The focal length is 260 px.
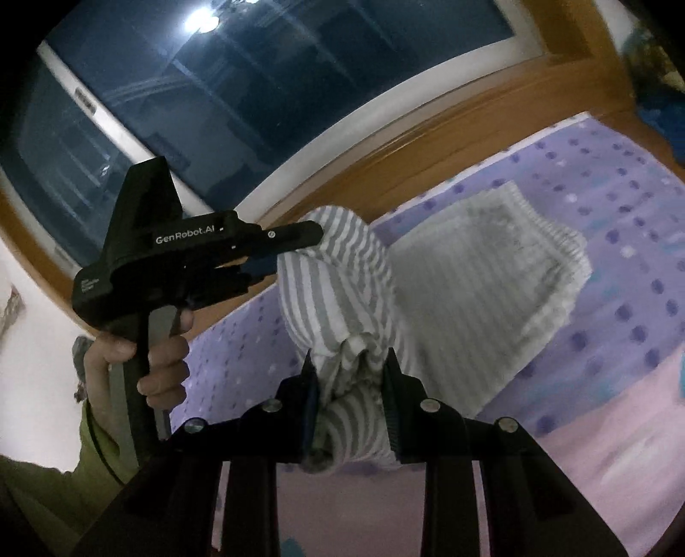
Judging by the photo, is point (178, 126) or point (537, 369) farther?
point (178, 126)

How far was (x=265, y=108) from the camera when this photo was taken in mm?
314

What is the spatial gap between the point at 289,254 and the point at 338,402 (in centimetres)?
8.6

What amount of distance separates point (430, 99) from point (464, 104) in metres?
0.08

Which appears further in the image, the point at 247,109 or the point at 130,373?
the point at 247,109

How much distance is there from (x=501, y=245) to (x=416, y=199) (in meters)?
0.14

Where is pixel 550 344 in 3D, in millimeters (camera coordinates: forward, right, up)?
(120, 124, -36)

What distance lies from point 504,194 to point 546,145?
0.11 metres

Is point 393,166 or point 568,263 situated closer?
point 568,263

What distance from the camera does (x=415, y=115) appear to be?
299 mm

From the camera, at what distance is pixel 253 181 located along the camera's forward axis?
0.39 m

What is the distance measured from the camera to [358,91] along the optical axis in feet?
0.96

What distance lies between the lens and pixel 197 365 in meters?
0.45

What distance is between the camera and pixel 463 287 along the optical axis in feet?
0.62

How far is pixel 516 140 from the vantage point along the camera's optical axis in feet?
0.75

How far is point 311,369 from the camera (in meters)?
0.10

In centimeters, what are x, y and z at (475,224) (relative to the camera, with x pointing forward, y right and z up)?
(21.4, 11.8, 5.5)
